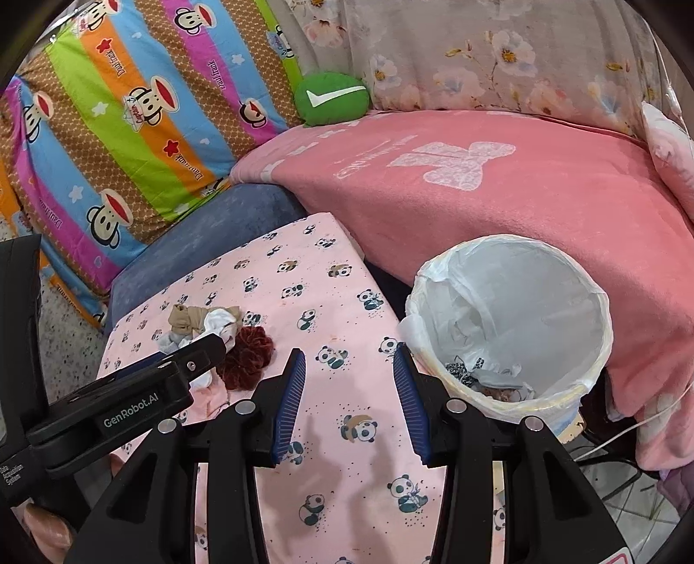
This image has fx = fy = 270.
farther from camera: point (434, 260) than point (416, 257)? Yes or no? no
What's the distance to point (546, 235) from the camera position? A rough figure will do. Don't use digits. twenty-eight centimetres
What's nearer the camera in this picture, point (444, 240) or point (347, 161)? point (444, 240)
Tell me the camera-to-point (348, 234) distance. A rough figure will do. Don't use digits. sixty-two centimetres
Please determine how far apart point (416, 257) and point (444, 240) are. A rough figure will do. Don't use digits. nine centimetres
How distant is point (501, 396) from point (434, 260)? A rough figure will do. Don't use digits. twenty-six centimetres
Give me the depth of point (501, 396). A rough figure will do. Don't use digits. thirty-seven centimetres
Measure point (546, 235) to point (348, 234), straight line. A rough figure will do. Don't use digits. forty-three centimetres
